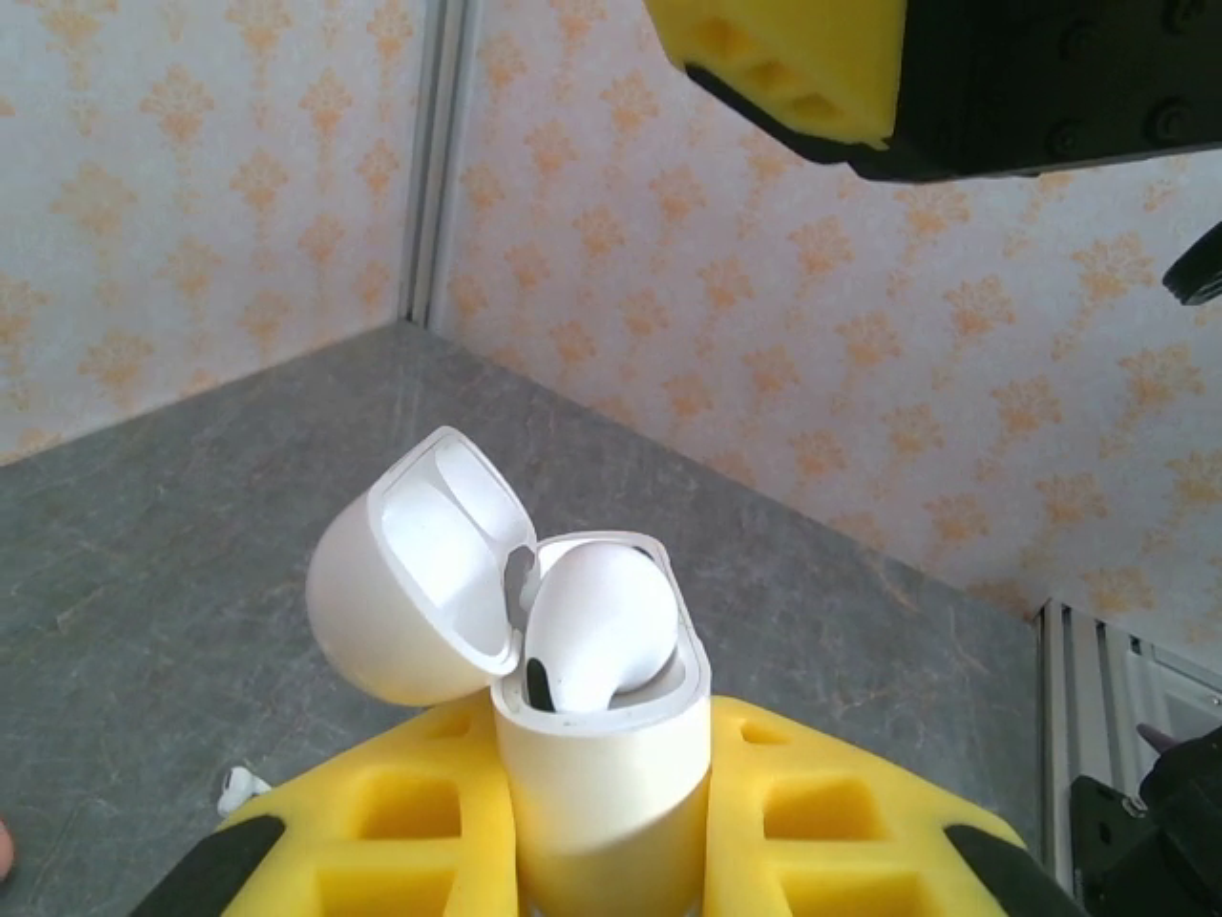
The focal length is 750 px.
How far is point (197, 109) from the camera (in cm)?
55.7
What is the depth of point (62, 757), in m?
0.365
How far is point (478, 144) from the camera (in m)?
0.771
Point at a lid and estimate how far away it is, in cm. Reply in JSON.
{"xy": [421, 593], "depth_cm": 6.1}
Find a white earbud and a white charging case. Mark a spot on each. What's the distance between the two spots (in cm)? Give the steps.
White earbud: at (608, 642), depth ≈ 6.8 cm
White charging case: at (604, 784), depth ≈ 6.2 cm
Difference across the image ≈ 1.0 cm
Depth difference = 6.8 - 6.2 = 0.6 cm
Total distance = √(difference across the image² + depth difference²) = √(1.0² + 0.6²) = 1.2 cm
